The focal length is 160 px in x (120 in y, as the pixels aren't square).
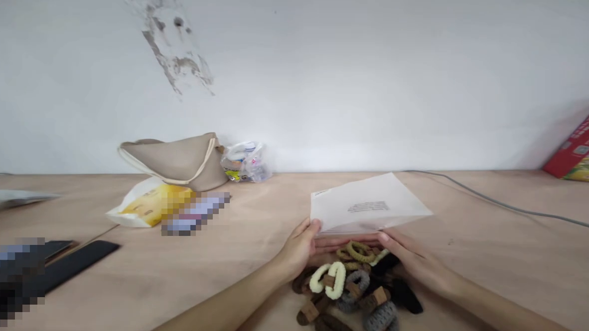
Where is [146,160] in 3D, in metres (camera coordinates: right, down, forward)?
(-0.413, -0.017, 0.496)

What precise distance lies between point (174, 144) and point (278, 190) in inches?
13.75

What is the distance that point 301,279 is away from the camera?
22.9 cm

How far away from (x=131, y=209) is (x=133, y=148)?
0.754 ft

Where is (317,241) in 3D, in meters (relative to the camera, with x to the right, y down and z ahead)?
(0.041, 0.179, 0.269)

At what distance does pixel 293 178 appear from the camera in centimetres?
55.9

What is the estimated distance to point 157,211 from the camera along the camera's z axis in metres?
0.422

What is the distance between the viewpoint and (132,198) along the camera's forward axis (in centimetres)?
41.9

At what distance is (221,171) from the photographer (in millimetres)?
562

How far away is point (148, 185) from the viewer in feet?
1.519

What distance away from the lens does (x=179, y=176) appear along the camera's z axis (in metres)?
0.506

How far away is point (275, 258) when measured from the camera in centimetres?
21.7

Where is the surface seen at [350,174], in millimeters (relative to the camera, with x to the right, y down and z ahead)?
(198, 40, 528)

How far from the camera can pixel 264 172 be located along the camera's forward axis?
559 millimetres
